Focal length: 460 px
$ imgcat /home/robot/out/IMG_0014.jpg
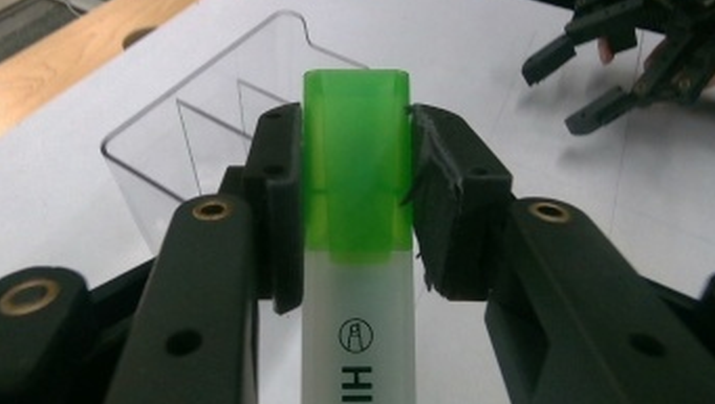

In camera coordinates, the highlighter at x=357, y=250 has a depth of 9.2 cm.
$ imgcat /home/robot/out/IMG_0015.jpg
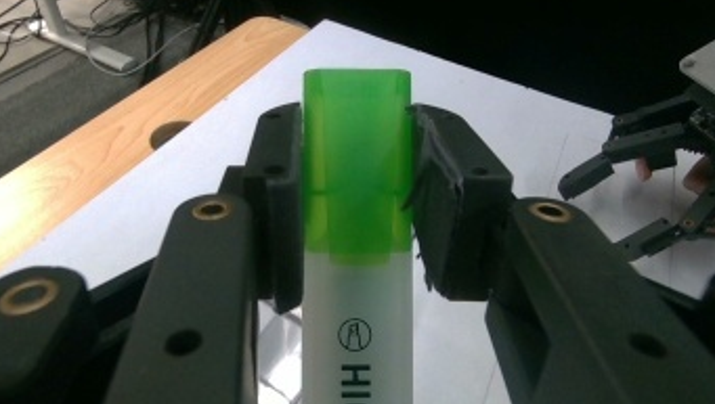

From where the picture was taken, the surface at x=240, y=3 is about 126.0 cm away.
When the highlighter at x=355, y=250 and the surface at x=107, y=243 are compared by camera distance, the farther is the surface at x=107, y=243.
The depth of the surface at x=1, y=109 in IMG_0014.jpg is 34.0 cm.
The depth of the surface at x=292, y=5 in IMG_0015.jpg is 125.1 cm.
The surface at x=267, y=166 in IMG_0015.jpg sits 8.2 cm from the camera.
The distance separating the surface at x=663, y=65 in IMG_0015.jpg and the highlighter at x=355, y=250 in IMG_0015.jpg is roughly 108.0 cm.
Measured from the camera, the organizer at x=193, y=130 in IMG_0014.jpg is 21.3 cm away.
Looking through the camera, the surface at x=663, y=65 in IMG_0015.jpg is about 94.2 cm away.
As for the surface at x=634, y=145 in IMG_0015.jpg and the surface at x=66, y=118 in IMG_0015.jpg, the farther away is the surface at x=66, y=118 in IMG_0015.jpg.
